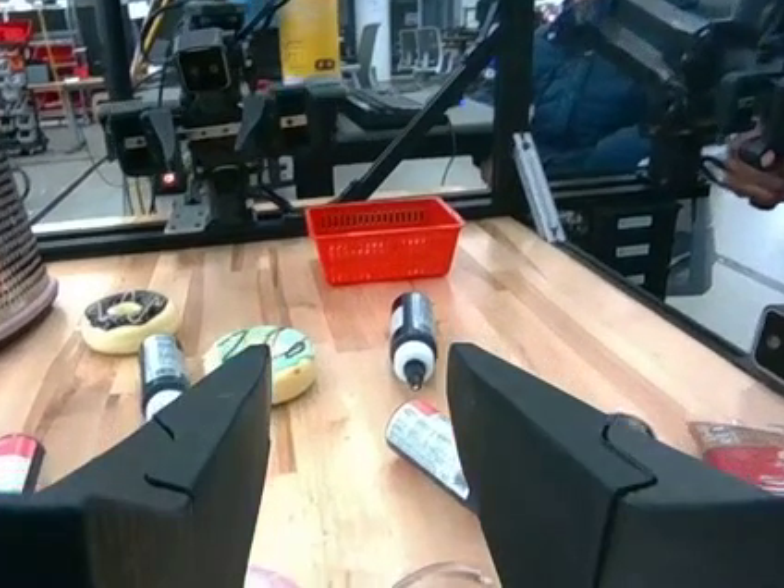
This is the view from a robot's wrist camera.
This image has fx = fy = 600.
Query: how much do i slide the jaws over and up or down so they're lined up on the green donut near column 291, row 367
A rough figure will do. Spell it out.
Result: left two centimetres / down sixteen centimetres
